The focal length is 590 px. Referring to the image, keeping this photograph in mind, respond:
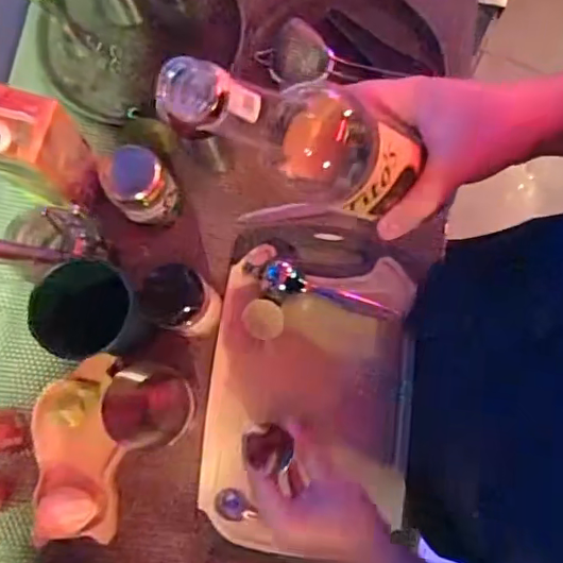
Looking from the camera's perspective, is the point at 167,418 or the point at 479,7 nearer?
the point at 167,418

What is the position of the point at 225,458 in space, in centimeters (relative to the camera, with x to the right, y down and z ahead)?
(-6.2, 20.3, 70.0)

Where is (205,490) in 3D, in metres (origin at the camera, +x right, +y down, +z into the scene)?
(-0.086, 0.241, 0.708)

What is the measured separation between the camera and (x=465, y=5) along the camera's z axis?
2.733 feet

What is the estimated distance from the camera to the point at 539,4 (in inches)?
72.09

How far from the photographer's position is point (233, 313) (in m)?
0.72

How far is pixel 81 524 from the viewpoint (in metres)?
0.67

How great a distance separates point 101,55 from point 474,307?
1.960 ft

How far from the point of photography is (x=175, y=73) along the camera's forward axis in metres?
0.28

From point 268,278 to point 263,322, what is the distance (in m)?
0.05

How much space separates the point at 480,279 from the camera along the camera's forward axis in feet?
2.27

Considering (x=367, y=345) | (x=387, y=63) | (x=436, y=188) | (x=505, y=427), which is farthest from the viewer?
(x=387, y=63)

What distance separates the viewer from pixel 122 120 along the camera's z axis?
790 mm

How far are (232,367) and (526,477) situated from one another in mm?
334

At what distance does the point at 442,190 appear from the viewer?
0.41 meters

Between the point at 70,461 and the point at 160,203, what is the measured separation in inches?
12.32

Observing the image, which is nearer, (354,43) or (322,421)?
(322,421)

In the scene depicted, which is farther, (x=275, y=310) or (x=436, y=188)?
(x=275, y=310)

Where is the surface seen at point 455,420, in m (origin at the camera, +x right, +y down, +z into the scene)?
(0.192, 0.151, 0.643)

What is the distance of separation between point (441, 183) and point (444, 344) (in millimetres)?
315

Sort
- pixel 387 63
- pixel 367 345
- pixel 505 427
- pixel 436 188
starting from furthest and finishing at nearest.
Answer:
1. pixel 387 63
2. pixel 367 345
3. pixel 505 427
4. pixel 436 188

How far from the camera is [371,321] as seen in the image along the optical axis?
69.9 centimetres

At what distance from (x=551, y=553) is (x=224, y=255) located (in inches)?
18.97
